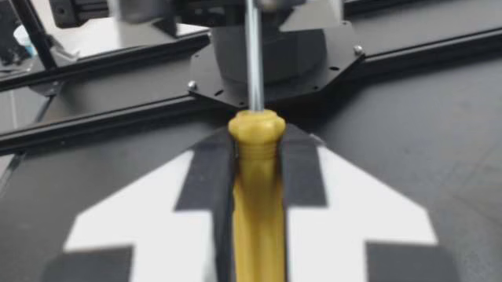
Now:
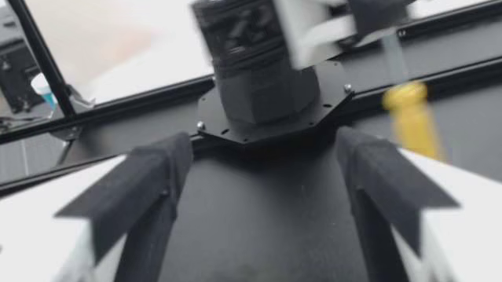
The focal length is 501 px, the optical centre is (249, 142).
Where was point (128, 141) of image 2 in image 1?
[113, 98]
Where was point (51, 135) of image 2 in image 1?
[30, 89]
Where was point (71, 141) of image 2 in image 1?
[52, 96]
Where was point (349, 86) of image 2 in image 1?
[359, 48]
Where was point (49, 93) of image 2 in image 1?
[30, 44]
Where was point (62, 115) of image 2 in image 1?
[42, 68]
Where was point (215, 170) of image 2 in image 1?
[206, 135]
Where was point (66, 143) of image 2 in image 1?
[46, 98]
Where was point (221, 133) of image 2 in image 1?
[214, 95]
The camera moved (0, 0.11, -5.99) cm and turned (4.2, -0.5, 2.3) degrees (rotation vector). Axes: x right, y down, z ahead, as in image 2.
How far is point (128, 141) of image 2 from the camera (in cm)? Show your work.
Match in image 1: (113, 98)
Lens distortion: small
Without the rotation = (113, 98) rotated by (-4.2, 0.5, -2.3) degrees = (117, 140)
Parallax in x = 117 - 128 = -11 px
Pixels from centre = 117 - 249 = -132 px
Depth = (focal length × move right - pixels from centre × move ahead) / parallax = (501 × 0 - (-132) × (-5.99)) / (-11) = (0 - 790.68) / (-11) = -790.68 / (-11) = 71.9 cm
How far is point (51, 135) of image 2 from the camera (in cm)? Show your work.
Match in image 1: (30, 89)
Lens distortion: small
Without the rotation = (30, 89) rotated by (-4.2, 0.5, -2.3) degrees = (35, 135)
Parallax in x = 35 - 51 = -16 px
Pixels from centre = 35 - 249 = -214 px
Depth = (focal length × move right - pixels from centre × move ahead) / parallax = (501 × 0 - (-214) × (-5.99)) / (-16) = (0 - 1281.86) / (-16) = -1281.86 / (-16) = 80.1 cm
